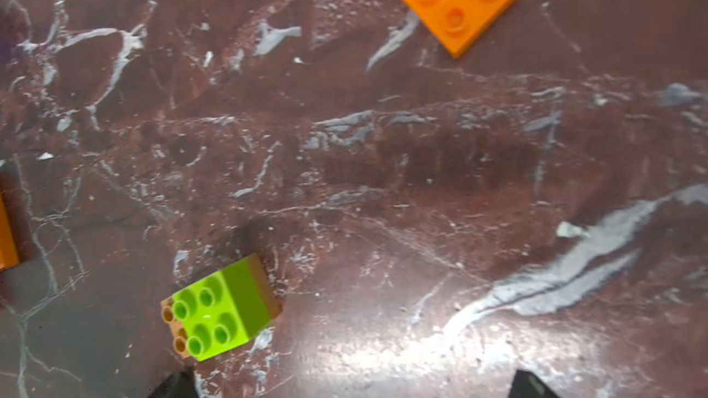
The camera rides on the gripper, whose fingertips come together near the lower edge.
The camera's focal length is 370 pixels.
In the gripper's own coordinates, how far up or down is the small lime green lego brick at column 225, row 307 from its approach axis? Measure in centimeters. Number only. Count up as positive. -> -3.1
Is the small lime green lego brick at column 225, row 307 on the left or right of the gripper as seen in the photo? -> left
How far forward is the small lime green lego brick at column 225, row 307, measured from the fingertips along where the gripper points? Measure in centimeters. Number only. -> 5.9
